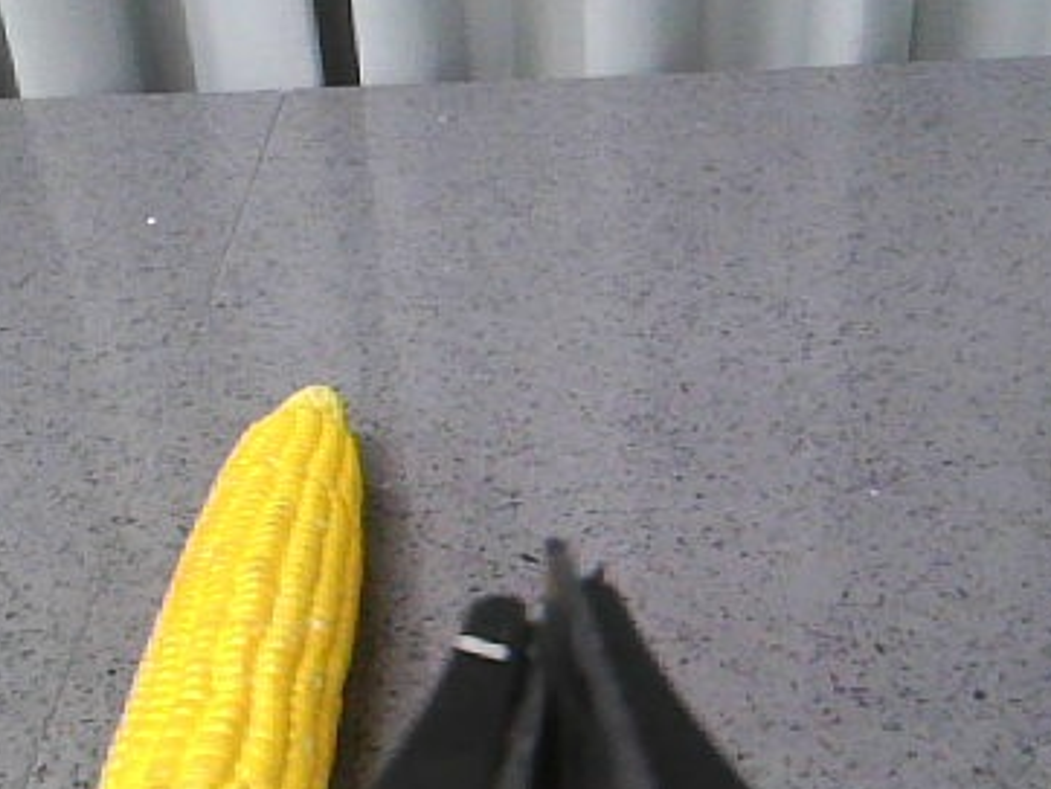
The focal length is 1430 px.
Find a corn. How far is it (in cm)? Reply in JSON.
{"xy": [222, 755], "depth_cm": 29.2}
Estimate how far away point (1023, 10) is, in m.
0.706
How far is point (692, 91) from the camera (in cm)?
68.9
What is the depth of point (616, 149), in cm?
63.9
